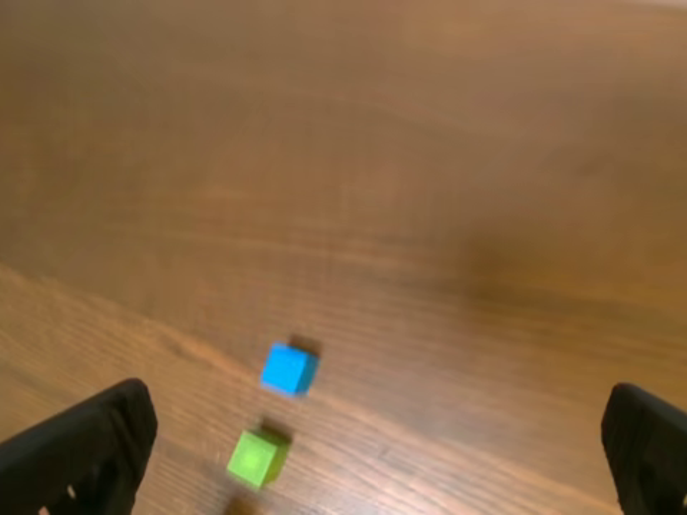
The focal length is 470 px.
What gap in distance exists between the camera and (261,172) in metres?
0.41

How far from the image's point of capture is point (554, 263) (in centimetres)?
32.1

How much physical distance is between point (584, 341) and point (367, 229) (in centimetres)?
17.4

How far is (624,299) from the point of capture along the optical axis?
0.30 metres

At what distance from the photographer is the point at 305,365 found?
319 mm

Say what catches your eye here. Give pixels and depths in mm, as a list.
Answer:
- blue cube (288, 371): 318 mm

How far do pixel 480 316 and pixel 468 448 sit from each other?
8.8cm

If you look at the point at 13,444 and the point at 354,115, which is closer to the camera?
the point at 13,444

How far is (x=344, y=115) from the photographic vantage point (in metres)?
0.40

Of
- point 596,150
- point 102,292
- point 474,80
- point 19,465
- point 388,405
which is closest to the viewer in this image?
point 19,465

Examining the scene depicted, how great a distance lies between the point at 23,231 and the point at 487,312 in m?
0.42

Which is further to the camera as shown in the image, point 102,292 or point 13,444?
point 102,292

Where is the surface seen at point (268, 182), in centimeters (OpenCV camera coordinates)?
(-6.2, -6.3, 40.1)

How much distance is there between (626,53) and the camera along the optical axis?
35.7cm

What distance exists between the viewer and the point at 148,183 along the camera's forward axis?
0.43 metres

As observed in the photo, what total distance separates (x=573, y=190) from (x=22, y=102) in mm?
541

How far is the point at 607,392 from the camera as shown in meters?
0.29

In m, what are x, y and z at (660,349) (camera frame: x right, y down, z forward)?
(0.205, 0.060, 0.287)
